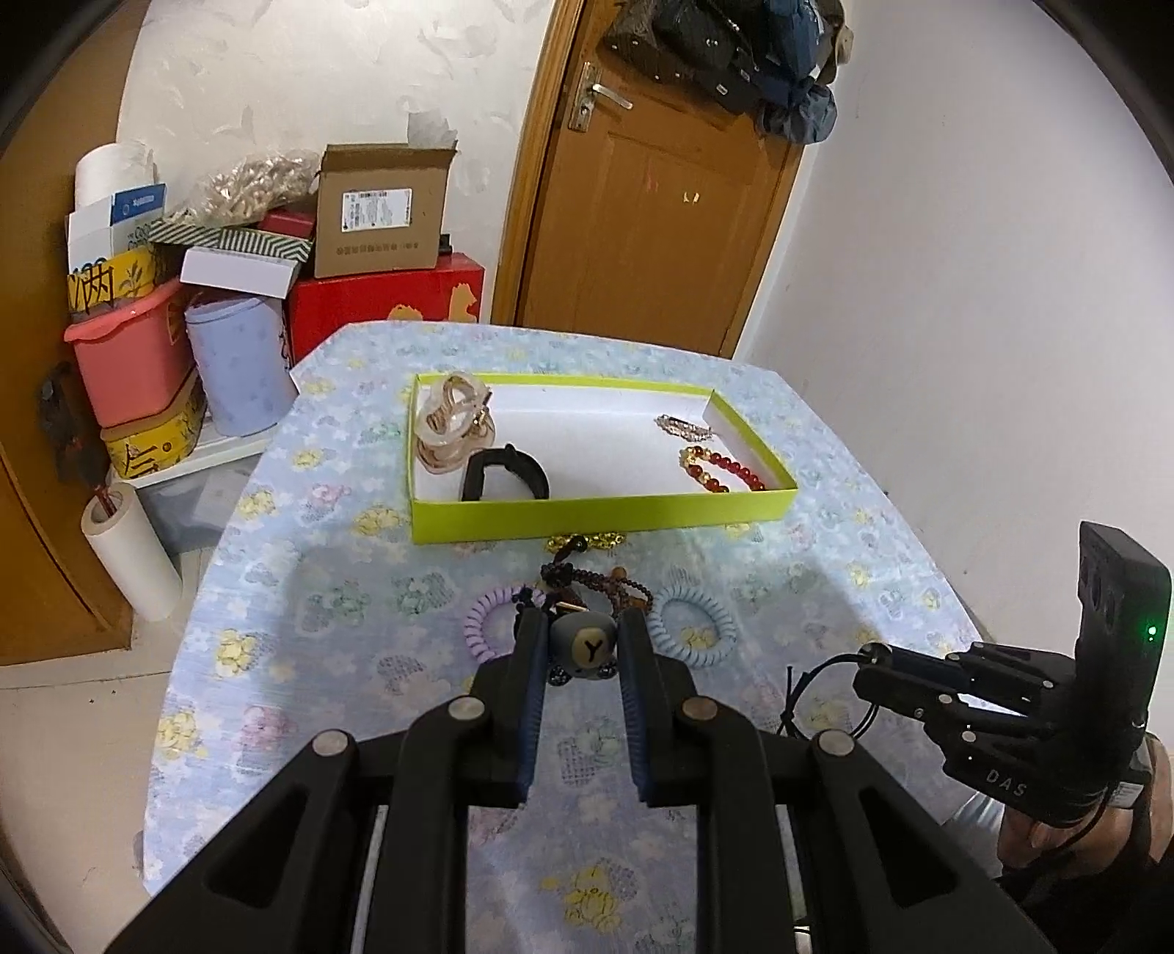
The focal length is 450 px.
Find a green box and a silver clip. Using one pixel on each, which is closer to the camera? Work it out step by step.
Green box: at (588, 514), depth: about 26.6 cm
Silver clip: at (683, 426), depth: about 39.7 cm
Depths: 26.6 < 39.7
Answer: green box
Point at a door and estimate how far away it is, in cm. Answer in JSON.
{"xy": [646, 221], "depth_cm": 100.8}
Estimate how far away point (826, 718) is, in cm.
20.9
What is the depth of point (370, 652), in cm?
19.2
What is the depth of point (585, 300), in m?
1.110
